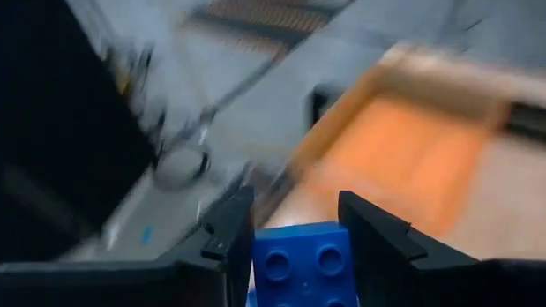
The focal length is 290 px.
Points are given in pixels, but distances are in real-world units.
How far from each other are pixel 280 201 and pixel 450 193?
212 millimetres

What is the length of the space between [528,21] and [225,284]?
8.892 feet

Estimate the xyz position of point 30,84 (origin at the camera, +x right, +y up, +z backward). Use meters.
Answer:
(-0.773, 0.220, -0.903)

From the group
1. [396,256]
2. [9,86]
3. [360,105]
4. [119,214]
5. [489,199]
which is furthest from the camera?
[119,214]

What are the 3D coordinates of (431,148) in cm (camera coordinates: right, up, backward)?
(22.5, 0.7, -40.2)

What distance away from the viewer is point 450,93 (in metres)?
0.42

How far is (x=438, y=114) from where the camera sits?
442 millimetres

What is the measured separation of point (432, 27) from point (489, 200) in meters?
2.11

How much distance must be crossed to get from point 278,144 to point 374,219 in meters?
1.41

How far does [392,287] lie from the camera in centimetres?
6.6

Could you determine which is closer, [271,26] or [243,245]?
[243,245]

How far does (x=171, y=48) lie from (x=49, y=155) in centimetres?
157.5

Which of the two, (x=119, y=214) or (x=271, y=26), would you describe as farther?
(x=271, y=26)

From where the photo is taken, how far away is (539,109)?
41.4 centimetres

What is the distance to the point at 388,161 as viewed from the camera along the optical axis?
39.6 cm

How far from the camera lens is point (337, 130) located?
1.400 ft

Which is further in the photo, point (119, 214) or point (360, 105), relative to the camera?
point (119, 214)

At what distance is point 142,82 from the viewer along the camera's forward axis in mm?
2002

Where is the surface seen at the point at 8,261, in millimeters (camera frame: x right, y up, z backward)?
(-980, -400, -1042)

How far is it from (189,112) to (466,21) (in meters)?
2.02

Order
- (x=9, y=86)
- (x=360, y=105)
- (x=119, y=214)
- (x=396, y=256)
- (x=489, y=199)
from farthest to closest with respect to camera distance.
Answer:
(x=119, y=214) → (x=9, y=86) → (x=360, y=105) → (x=489, y=199) → (x=396, y=256)

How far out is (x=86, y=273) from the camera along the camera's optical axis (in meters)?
0.04

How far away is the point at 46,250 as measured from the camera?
3.684 feet
